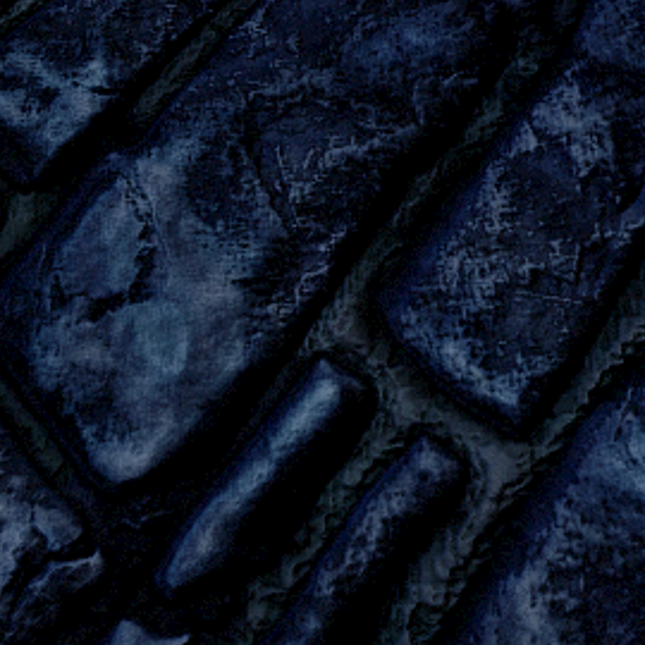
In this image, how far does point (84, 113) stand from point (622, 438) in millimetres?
1275

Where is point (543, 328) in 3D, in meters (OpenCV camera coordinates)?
(0.42, 0.01, 1.42)

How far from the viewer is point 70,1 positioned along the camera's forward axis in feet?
5.80

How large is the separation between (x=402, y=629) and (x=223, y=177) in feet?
2.90

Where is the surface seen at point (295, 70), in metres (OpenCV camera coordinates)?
(-0.06, -0.56, 1.63)

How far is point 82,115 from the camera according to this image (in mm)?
1685

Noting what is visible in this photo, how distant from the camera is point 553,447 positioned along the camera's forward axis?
138 centimetres

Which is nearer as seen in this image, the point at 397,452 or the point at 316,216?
the point at 397,452

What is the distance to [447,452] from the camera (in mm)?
1407

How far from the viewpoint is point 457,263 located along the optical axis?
148 cm

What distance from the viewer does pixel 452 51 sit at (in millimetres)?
1515

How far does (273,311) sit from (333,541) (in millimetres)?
413

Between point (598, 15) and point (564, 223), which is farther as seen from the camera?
point (564, 223)

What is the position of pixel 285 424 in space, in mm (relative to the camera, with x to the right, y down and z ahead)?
(-58, 168, 1465)

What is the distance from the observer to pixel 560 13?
1384 millimetres

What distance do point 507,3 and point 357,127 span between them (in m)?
0.41

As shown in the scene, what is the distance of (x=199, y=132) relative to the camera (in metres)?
1.63

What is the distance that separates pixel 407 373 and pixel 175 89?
801 mm

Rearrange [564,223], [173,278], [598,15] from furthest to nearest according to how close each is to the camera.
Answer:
1. [173,278]
2. [564,223]
3. [598,15]

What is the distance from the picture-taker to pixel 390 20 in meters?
1.56

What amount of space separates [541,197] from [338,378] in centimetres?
53

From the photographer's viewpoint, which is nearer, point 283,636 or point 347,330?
point 283,636

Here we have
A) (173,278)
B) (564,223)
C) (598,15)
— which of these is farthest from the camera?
(173,278)
